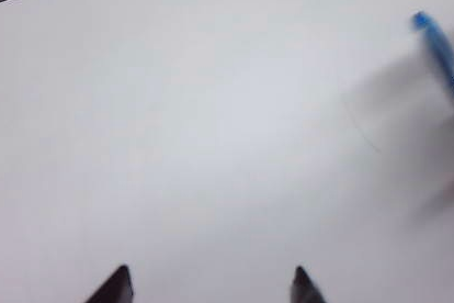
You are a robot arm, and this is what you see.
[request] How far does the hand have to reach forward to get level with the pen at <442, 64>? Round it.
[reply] 12 inches.
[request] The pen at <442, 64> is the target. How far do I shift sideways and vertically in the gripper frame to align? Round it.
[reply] 6 inches right, 4 inches down.
